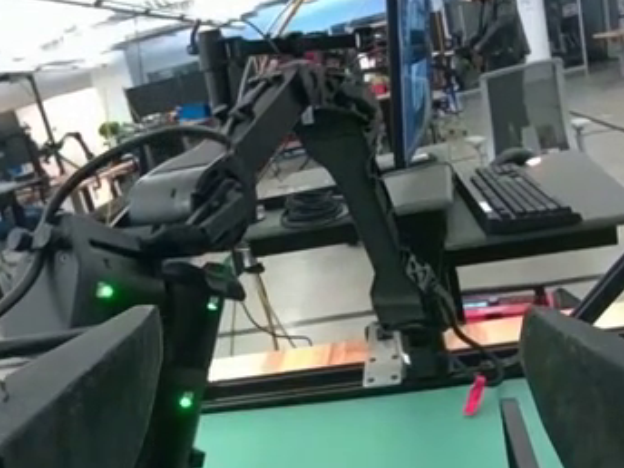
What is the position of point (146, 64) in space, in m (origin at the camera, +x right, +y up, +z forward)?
(-1.549, 1.583, 5.404)

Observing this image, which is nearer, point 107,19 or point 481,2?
point 481,2

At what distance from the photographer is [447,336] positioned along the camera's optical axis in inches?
33.14

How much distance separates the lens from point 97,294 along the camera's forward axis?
291 mm

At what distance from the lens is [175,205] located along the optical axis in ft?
1.181

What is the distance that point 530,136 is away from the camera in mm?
3536

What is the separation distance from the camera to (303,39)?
1256mm

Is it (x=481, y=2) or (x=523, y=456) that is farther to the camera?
(x=481, y=2)

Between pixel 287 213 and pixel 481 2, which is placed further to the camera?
pixel 481 2

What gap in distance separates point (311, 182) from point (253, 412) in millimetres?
666

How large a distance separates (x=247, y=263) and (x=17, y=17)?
506.7 cm

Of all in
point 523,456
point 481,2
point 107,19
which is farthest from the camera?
point 107,19

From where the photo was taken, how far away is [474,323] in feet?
2.903

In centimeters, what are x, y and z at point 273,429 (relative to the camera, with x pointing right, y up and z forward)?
(-5.0, -24.6, 74.3)

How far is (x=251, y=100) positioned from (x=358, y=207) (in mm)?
210

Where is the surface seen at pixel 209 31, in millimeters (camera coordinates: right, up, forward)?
(-202, 399, 1145)

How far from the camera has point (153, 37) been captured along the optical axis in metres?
5.338

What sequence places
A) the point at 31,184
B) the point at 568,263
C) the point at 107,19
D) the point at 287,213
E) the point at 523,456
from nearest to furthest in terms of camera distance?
1. the point at 523,456
2. the point at 287,213
3. the point at 568,263
4. the point at 31,184
5. the point at 107,19

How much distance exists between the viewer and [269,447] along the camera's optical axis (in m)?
0.711

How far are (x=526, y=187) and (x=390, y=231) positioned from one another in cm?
68.1

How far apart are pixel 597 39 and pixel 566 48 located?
247 mm

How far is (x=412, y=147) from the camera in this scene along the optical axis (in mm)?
1159

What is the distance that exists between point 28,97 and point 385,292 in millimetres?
5500
